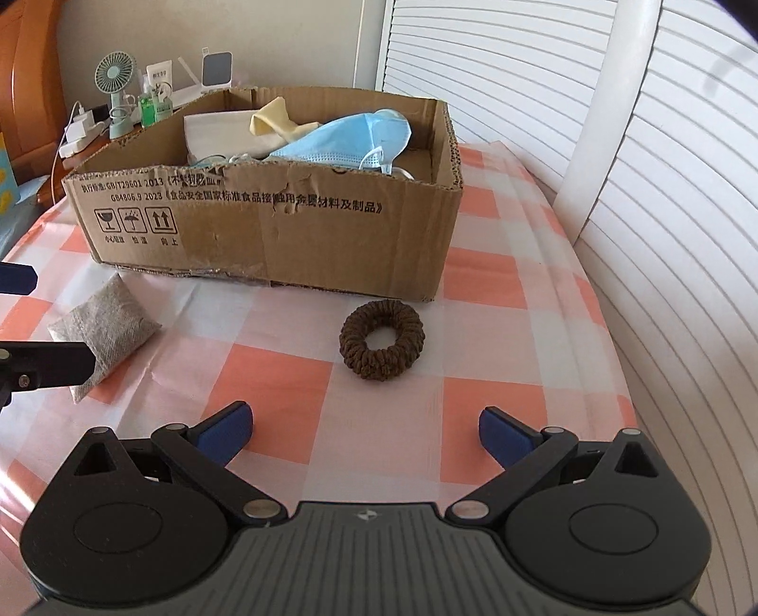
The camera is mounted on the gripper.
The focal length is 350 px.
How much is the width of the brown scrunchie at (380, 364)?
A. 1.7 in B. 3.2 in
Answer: A
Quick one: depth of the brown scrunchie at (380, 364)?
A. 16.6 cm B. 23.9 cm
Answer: A
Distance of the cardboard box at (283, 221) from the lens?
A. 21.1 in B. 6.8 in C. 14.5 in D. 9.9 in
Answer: B
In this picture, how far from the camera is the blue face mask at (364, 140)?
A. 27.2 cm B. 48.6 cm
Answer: A
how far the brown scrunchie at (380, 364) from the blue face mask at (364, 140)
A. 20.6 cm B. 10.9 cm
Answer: A
